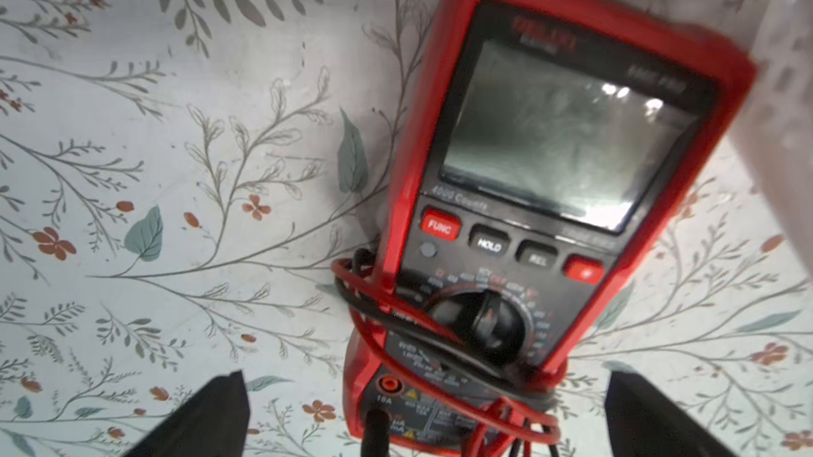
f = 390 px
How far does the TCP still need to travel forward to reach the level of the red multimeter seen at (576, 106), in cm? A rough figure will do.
4 centimeters

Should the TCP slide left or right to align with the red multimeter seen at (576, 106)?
right

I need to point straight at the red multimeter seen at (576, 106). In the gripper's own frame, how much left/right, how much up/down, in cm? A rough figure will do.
right by 4 centimeters, up by 6 centimeters

